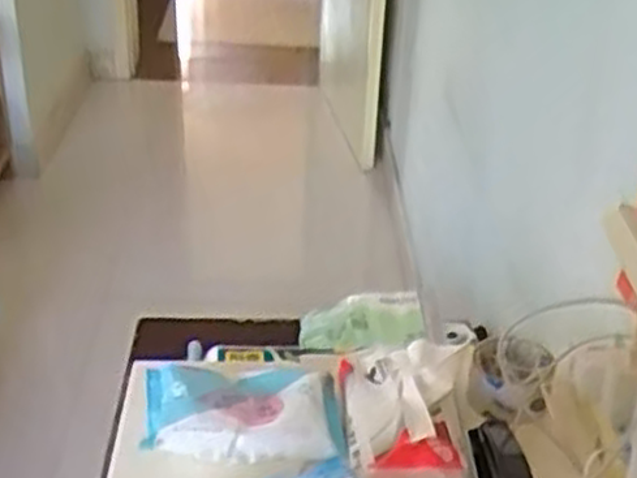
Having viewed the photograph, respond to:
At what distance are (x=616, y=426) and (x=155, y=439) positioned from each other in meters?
0.400

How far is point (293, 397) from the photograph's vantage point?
861 millimetres

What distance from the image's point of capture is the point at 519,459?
2.588 ft

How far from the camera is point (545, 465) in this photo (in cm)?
85.5

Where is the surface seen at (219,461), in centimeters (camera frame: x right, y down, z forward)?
(-8.4, 19.0, 82.4)

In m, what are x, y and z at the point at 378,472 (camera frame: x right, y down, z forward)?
(0.049, 0.190, 0.776)

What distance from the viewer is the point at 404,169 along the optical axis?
8.137ft

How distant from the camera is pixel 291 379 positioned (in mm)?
887

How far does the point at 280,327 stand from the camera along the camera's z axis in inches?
58.46

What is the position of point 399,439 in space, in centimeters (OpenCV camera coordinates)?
(6.6, 16.4, 77.8)

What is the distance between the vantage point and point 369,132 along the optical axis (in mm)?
2614

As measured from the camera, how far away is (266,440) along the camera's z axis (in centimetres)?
83.5

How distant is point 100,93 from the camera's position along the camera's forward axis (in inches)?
97.97

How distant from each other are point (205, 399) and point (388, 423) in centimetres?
16.4

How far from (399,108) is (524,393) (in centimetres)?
165.7
